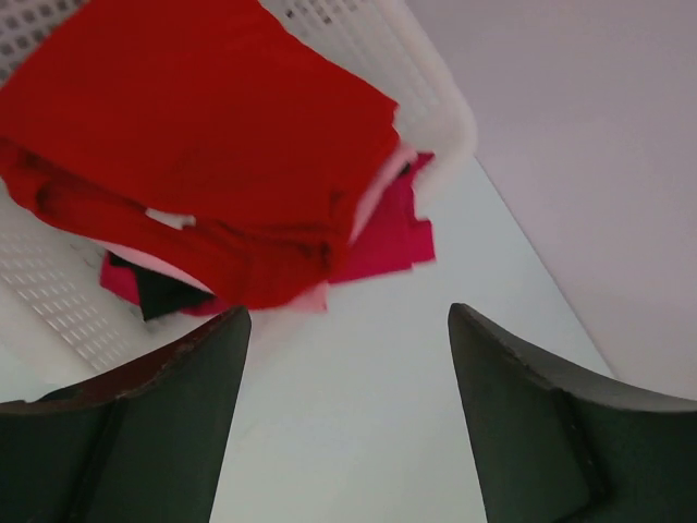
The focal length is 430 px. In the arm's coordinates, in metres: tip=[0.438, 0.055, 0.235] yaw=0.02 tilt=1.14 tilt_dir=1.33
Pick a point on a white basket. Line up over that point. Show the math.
White basket: at (73, 331)
Where the gripper would land: (217, 333)
Gap right in the picture ≈ -0.093 m
Gap up in the picture ≈ -0.001 m
Picture right, in the arm's axes = (cos(yaw), sin(yaw)) = (cos(0.02), sin(0.02)) = (1.000, 0.020)
Picture up, in the arm's axes = (-sin(yaw), cos(yaw)) = (-0.020, 1.000)
Move = gap right × picture right + gap up × picture up = -0.093 × (1.000, 0.020) + (-0.001) × (-0.020, 1.000) = (-0.093, -0.003) m
New position = tip + move = (0.438, 0.055) + (-0.093, -0.003) = (0.345, 0.052) m
Length of the move = √((-0.093)² + (-0.003)²) = 0.093 m
Lined up before moving (within 0.02 m)? 0.093 ≥ 0.02, so no
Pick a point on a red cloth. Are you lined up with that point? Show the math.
Red cloth: at (175, 108)
Where the gripper would land: (217, 333)
Gap right in the picture ≈ -0.049 m
Gap up in the picture ≈ 0.144 m
Picture right, in the arm's axes = (cos(yaw), sin(yaw)) = (cos(0.02), sin(0.02)) = (1.000, 0.020)
Picture up, in the arm's axes = (-sin(yaw), cos(yaw)) = (-0.020, 1.000)
Move = gap right × picture right + gap up × picture up = -0.049 × (1.000, 0.020) + 0.144 × (-0.020, 1.000) = (-0.052, 0.143) m
New position = tip + move = (0.438, 0.055) + (-0.052, 0.143) = (0.386, 0.198) m
Length of the move = √((-0.052)² + 0.143²) = 0.152 m
Lined up (within 0.02 m)? 0.152 ≥ 0.02, so no
